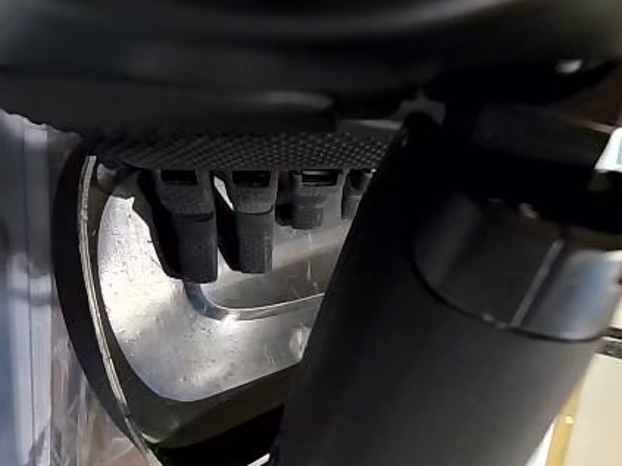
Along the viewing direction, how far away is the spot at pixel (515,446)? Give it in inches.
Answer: 3.0 in
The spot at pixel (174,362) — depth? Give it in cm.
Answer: 19.6 cm
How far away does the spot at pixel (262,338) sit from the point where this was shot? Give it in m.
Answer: 0.236 m
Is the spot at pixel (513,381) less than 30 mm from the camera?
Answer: nope
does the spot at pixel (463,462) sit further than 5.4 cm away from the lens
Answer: yep
